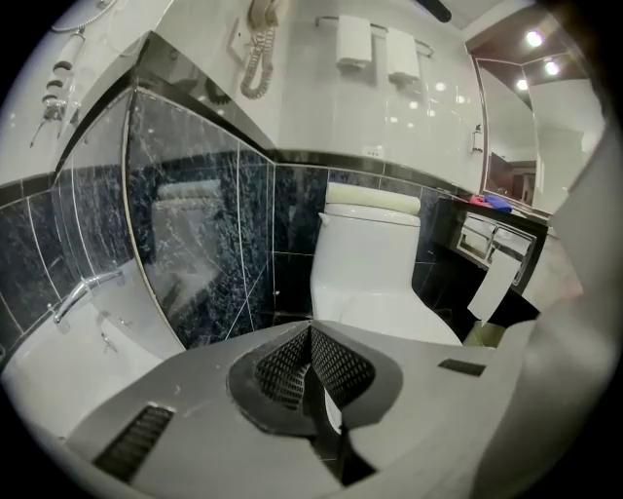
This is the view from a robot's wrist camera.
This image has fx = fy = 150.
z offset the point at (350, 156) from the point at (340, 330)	0.456 metres.
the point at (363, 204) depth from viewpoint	0.552 metres.
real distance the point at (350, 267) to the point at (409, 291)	0.289 metres.
